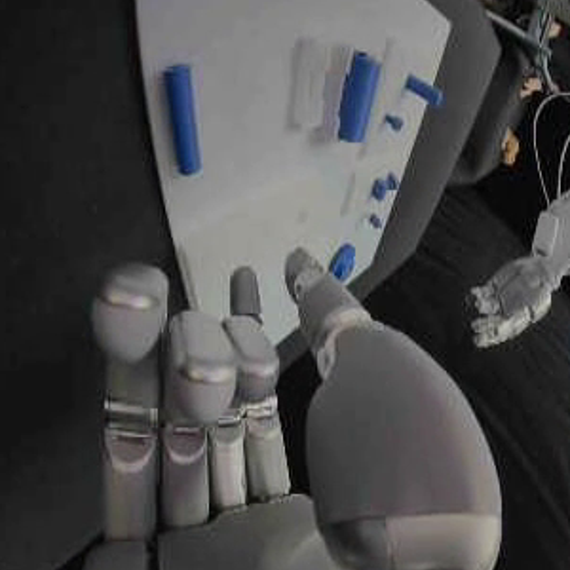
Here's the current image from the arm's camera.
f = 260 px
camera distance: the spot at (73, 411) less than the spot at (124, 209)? No
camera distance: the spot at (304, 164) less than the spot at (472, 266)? Yes
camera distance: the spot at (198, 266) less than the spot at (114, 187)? No
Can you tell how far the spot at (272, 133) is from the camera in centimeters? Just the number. 19.1
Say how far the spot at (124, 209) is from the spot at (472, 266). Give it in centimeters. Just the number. 182.7
